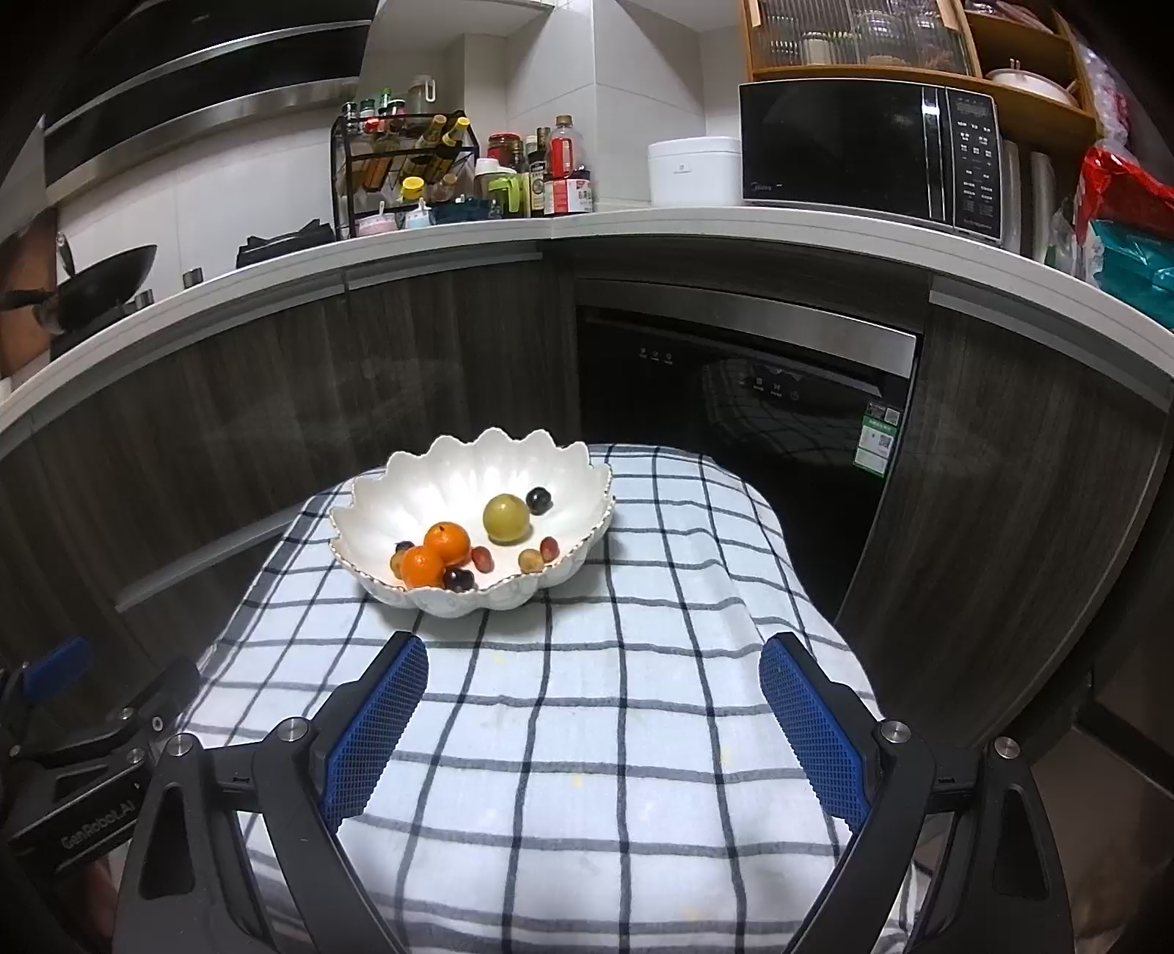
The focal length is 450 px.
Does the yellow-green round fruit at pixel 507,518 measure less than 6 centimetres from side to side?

yes

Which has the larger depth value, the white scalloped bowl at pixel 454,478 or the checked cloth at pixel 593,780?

the white scalloped bowl

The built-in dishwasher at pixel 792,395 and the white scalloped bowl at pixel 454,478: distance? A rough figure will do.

approximately 0.43 metres

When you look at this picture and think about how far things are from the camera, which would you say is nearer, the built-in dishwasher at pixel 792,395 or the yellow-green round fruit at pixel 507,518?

the yellow-green round fruit

